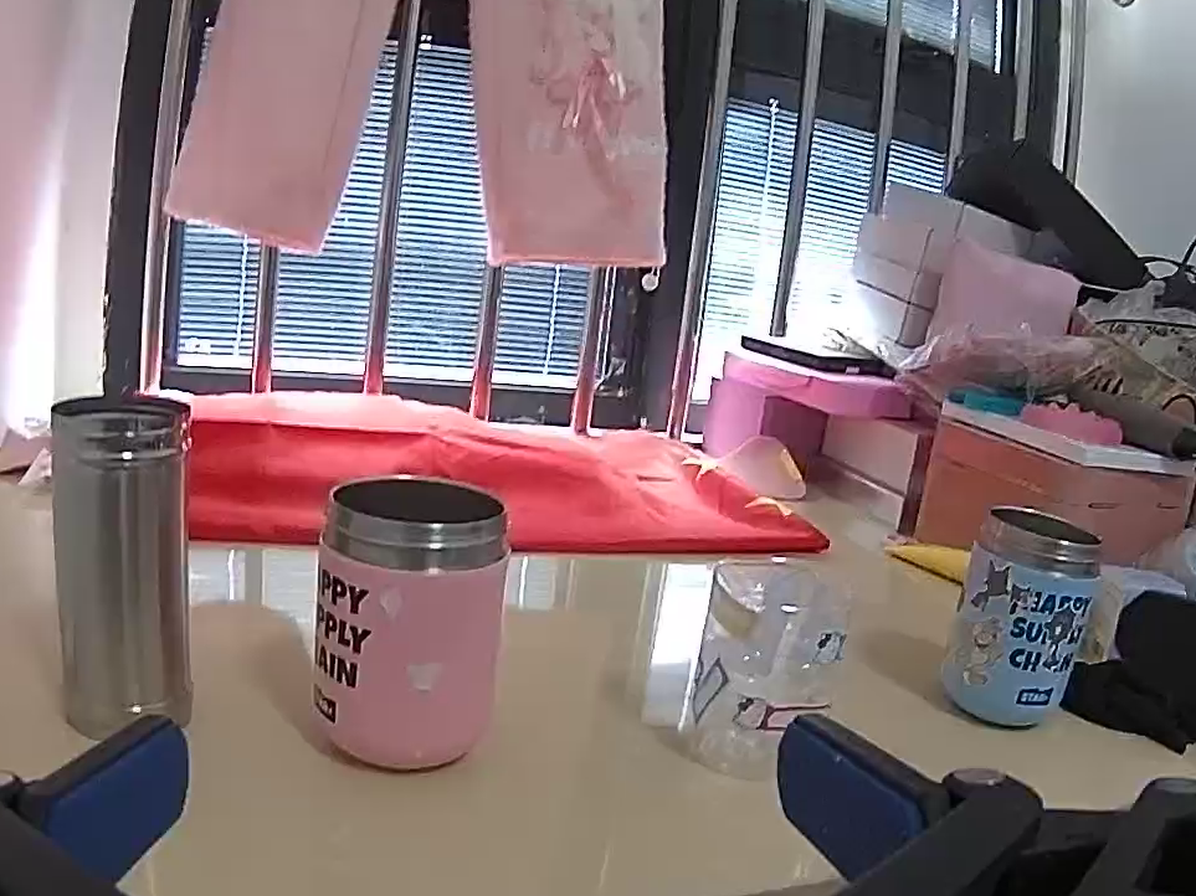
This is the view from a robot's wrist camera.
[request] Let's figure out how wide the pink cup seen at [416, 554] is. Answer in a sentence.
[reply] A grasp on the pink cup seen at [416, 554] requires a jaw opening of about 7.8 cm.
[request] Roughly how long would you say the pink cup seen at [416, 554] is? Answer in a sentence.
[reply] Physically, the pink cup seen at [416, 554] is about 13.3 cm in length.
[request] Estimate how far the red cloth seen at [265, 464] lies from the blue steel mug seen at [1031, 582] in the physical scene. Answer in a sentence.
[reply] A straight line from the blue steel mug seen at [1031, 582] to the red cloth seen at [265, 464] would be 60.6 cm long.
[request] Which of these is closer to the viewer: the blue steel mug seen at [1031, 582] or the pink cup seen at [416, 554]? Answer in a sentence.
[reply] Out of the blue steel mug seen at [1031, 582] and the pink cup seen at [416, 554], closest to the camera is the pink cup.
